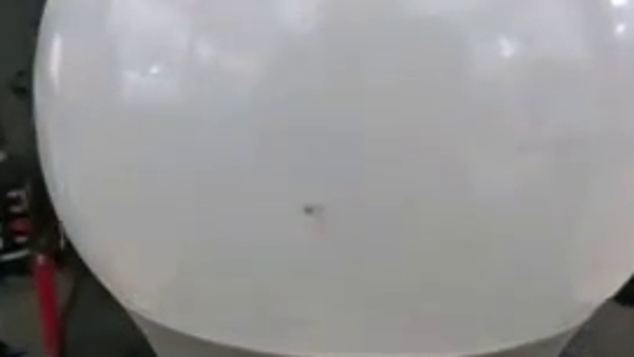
From where the picture was taken, the spot at (x=297, y=62) is about 5.6 centimetres away.
The spot at (x=31, y=353) and the spot at (x=165, y=266) are 290.4 centimetres apart.
Of the spot at (x=165, y=266) and the spot at (x=31, y=353), the more distant from the viewpoint is the spot at (x=31, y=353).
